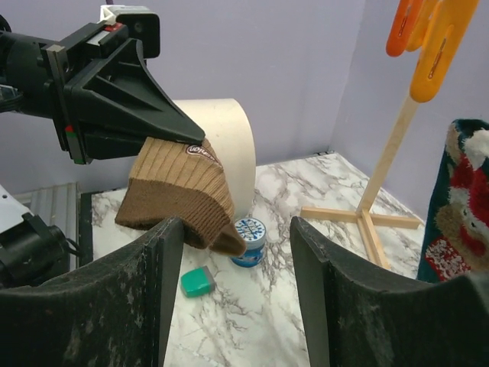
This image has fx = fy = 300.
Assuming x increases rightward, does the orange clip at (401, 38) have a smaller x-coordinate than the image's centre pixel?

no

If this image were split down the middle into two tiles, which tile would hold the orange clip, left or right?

right

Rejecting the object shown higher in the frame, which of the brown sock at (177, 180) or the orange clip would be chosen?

the brown sock

